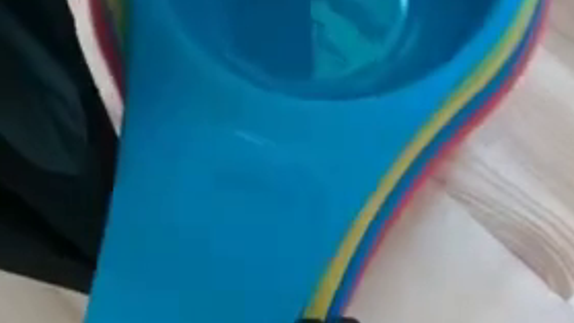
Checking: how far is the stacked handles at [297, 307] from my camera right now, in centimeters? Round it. ~11 cm
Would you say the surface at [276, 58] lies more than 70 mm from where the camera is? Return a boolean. true
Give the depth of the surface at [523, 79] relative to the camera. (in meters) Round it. ~0.17 m
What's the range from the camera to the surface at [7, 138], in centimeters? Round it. ~10 cm
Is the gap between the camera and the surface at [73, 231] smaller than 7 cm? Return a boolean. false
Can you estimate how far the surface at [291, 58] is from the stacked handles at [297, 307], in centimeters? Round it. ~6 cm
